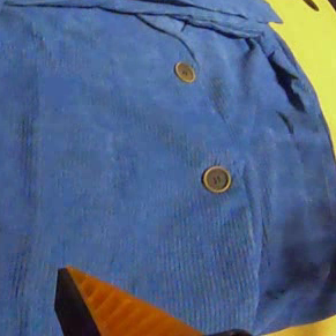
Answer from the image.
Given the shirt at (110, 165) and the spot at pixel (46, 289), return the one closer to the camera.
The closer one is the spot at pixel (46, 289).

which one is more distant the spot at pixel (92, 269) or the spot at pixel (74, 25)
Looks like the spot at pixel (74, 25).

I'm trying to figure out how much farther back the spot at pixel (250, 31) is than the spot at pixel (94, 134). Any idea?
That's about 155 mm.

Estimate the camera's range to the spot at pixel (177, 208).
254 mm, roughly.

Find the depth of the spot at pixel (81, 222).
Maybe 218 mm.

